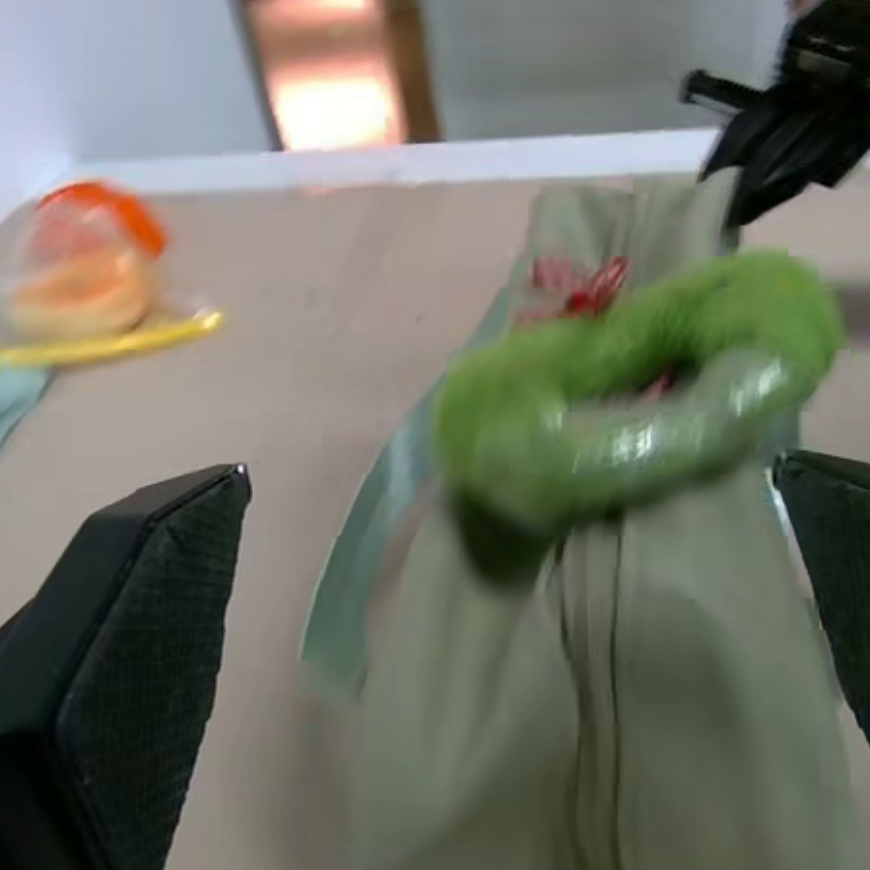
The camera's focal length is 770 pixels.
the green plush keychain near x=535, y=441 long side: 8.4 centimetres
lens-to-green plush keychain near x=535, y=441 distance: 13.9 centimetres
